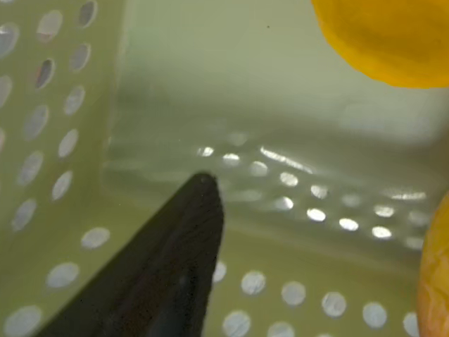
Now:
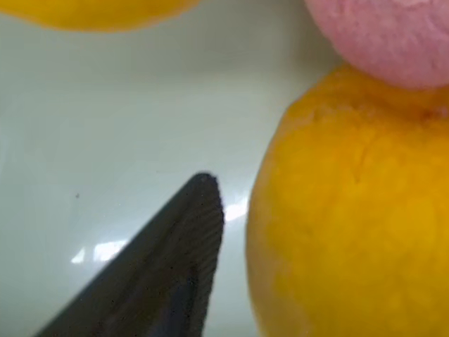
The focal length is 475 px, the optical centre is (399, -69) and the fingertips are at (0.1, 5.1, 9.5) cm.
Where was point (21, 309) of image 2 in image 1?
[181, 71]
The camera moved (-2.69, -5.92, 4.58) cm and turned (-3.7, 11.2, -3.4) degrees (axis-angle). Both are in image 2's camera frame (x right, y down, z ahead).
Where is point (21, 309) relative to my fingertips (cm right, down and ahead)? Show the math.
Same point in image 1: (181, 71)
Lens distortion: small
Without the rotation = (181, 71) rotated by (3.7, -11.2, 3.4) degrees = (53, 36)
Disparity in y = 36 - 309 = -273 px
Pixels from centre = 36 - (-69) = 105 px
Depth = (focal length * move down - pixels from centre * move ahead) / disparity = (475 * (-5.92) - 105 * 4.58) / (-273) = (-2812 - 480.9) / (-273) = -3292.9 / (-273) = 12.1 cm
Right of the camera ~ -9.6 cm
Down from the camera ~ 9.0 cm
Offset = (right, down, depth) - fingertips = (-9.6, 9.0, 12.1) - (0.1, 5.1, 9.5) = (-9.7, 3.9, 2.6) cm
If I closed now, would that point be between the fingertips? no
